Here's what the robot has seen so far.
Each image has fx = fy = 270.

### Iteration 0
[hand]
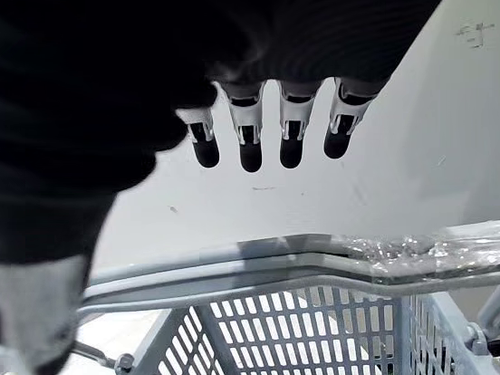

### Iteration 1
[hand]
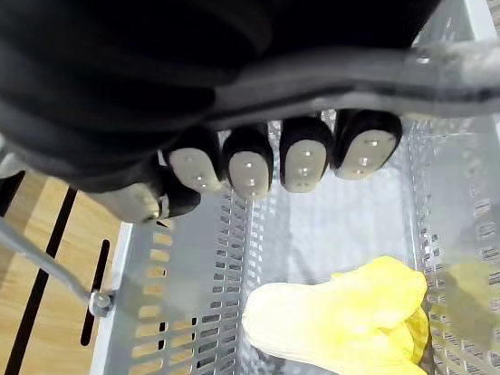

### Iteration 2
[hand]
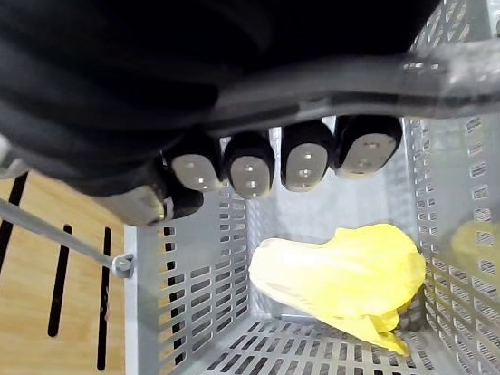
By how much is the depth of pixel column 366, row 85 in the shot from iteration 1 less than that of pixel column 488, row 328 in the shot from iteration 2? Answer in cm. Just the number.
7.7

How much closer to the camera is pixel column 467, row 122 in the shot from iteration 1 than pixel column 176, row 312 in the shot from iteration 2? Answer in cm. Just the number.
10.4

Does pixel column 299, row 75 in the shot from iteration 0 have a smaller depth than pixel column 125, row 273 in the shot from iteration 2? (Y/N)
Y

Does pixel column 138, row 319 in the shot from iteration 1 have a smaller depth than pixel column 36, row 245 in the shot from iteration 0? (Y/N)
N

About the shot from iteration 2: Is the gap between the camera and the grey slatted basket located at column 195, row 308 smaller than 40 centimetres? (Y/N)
Y

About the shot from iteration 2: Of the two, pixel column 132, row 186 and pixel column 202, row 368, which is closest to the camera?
pixel column 132, row 186

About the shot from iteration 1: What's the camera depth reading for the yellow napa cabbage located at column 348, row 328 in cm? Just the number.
22.7

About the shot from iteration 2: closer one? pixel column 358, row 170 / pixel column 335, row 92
pixel column 335, row 92

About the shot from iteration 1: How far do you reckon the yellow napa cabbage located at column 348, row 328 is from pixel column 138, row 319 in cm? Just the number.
17.1

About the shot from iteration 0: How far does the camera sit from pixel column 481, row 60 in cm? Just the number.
45.1

